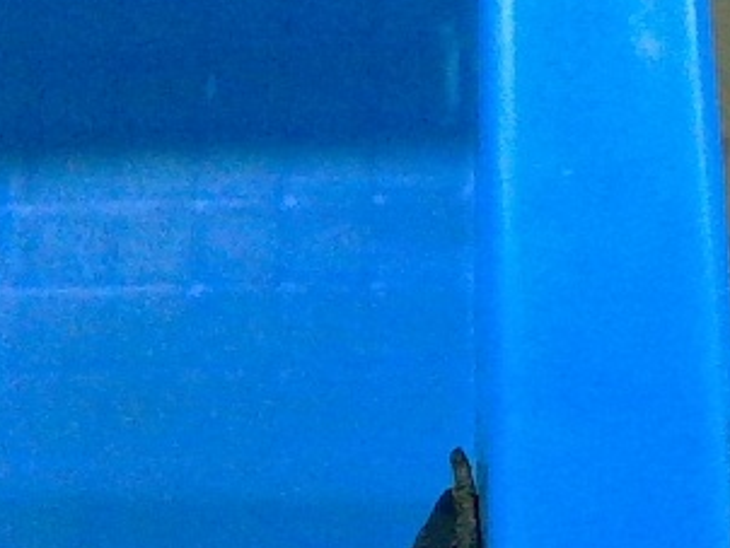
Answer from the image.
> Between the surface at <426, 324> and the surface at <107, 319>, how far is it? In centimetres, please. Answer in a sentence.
The segment joining the surface at <107, 319> and the surface at <426, 324> has a length of 7.4 centimetres.
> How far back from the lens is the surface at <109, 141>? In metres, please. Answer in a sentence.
In camera coordinates, the surface at <109, 141> has a depth of 0.245 metres.
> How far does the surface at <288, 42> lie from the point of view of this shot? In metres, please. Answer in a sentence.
Seen from the camera, the surface at <288, 42> lies at a depth of 0.246 metres.
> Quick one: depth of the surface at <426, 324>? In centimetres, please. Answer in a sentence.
The camera sees the surface at <426, 324> at a depth of 22.2 centimetres.
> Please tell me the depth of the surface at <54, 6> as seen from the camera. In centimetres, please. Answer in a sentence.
From the viewpoint of this photo, the surface at <54, 6> is 25.7 centimetres away.
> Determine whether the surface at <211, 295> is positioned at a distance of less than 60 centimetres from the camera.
yes
